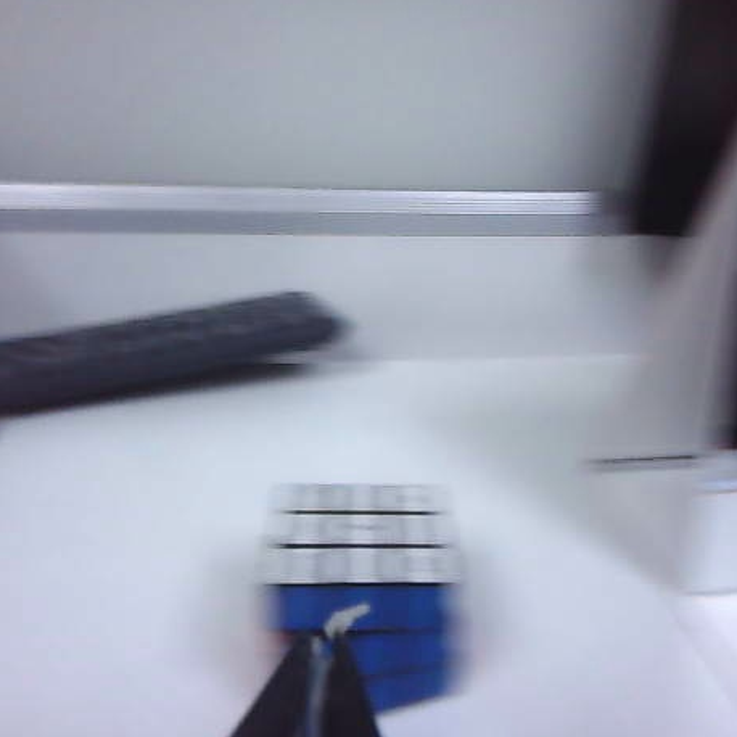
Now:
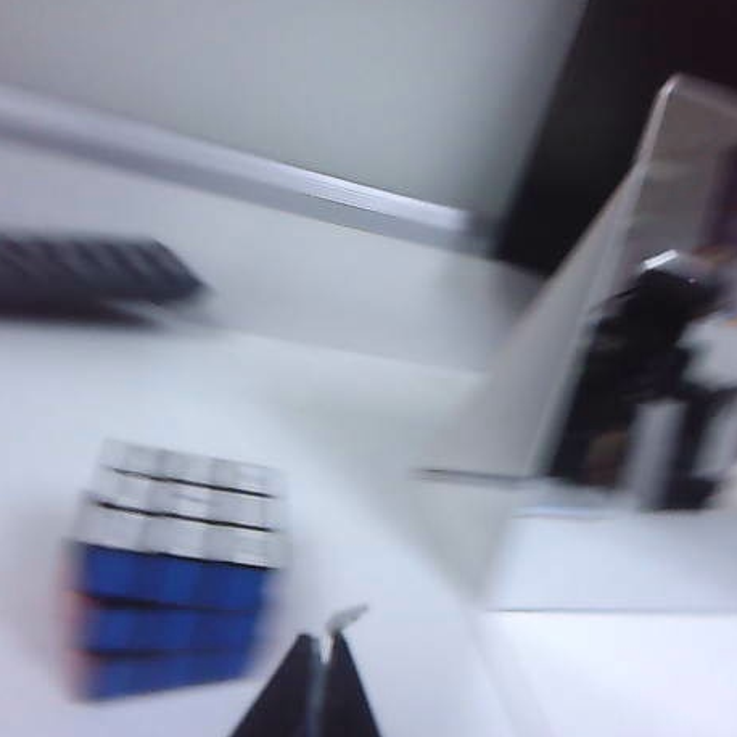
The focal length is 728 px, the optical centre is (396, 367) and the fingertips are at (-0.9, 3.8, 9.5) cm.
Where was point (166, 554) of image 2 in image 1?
[344, 583]
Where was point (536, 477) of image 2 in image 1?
[713, 449]
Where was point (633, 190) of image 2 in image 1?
out of view
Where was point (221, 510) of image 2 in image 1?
[389, 534]
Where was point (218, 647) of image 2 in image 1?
[412, 667]
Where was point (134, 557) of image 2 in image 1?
[316, 590]
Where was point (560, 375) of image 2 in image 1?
[715, 337]
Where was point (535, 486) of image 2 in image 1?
[715, 460]
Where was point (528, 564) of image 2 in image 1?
[727, 541]
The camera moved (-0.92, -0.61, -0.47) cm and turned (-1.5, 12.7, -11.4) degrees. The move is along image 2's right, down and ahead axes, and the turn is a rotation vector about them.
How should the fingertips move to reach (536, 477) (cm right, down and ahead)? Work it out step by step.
Same point in image 1: (713, 449)
Lens distortion: small, but the shift is too small to rely on once the turn is undone
Depth by eye ≈ 32.0 cm
Right of the camera = (x - centre x) · depth / focal length = (536 - 396) · 32.0 / 728 = 6.2 cm
Down from the camera = (y - centre y) · depth / focal length = (477 - 367) · 32.0 / 728 = 4.8 cm
From the fingertips = (right, down, depth) - fingertips = (6.2, 4.8, 32.0) - (-0.9, 3.8, 9.5) = (7.1, 1.0, 22.5) cm
Between the fingers? no
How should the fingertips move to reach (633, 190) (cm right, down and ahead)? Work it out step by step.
Same point in image 1: out of view, so can't triangulate
Depth by eye ≈ 29.9 cm
Right of the camera ≈ 9.6 cm
Down from the camera ≈ -7.2 cm
From the fingertips = (right, down, depth) - fingertips = (9.6, -7.2, 29.9) - (-0.9, 3.8, 9.5) = (10.5, -11.0, 20.4) cm
Between the fingers? no
